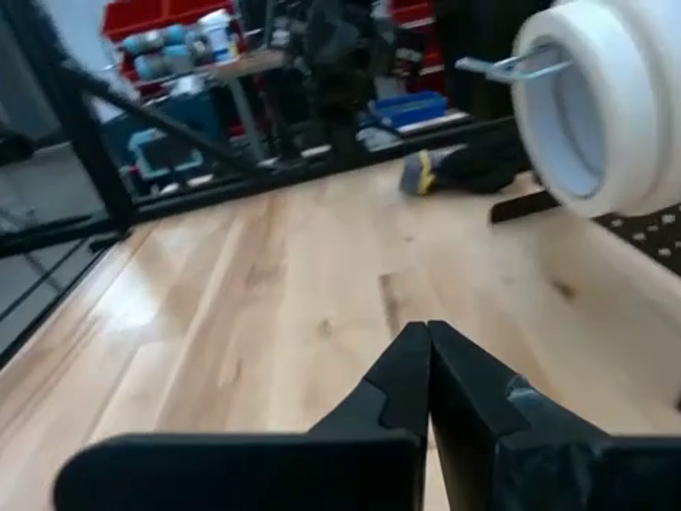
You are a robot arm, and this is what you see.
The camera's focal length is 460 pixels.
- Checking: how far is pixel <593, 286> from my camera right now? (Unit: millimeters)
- 330 mm
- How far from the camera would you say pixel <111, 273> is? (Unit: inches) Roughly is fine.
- 23 in
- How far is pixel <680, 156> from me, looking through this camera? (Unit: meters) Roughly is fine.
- 0.17 m
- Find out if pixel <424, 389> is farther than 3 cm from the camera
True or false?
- true
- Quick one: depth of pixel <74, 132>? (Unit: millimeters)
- 676 mm
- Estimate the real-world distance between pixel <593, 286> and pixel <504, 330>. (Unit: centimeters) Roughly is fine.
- 8 cm
